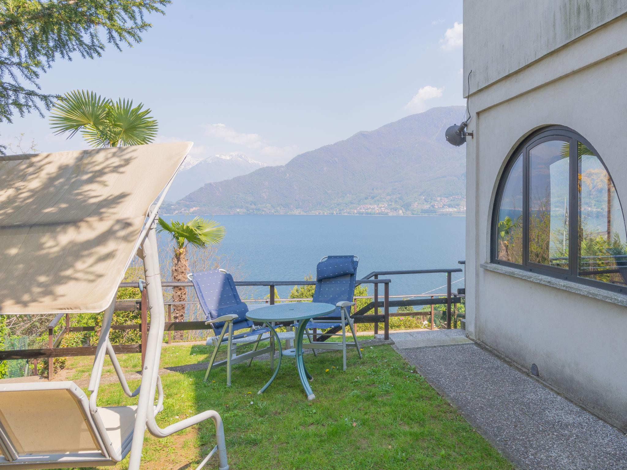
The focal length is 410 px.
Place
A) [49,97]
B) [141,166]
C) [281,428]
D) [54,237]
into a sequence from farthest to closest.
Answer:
[49,97]
[281,428]
[141,166]
[54,237]

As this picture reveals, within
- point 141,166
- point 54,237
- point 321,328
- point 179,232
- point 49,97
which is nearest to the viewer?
point 54,237

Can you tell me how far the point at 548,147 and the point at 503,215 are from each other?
1043 millimetres

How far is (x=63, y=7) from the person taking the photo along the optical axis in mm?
3350

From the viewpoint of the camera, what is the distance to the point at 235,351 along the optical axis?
558cm

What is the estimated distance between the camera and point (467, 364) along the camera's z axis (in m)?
4.23

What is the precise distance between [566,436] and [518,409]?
0.44 m

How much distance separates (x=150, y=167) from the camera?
2.13 m

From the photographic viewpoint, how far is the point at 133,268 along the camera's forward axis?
1266 centimetres

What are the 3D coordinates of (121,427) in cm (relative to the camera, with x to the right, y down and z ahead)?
(-96, 97, 207)

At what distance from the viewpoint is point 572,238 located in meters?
3.48

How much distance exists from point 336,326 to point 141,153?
3.56 meters

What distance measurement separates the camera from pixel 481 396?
340 cm

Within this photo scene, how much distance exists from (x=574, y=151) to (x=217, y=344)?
12.2ft

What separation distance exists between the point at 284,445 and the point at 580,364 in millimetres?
2366

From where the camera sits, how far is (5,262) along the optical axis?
1.74 meters

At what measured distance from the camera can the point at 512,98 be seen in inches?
169

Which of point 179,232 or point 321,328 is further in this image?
point 179,232

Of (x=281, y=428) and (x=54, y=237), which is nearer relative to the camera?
(x=54, y=237)

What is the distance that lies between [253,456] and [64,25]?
3664mm

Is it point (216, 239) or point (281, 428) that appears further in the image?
point (216, 239)

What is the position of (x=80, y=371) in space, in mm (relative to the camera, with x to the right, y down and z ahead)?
(-2879, 1694, 5105)

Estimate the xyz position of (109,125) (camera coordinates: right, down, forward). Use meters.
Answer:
(-3.42, -1.83, 6.93)
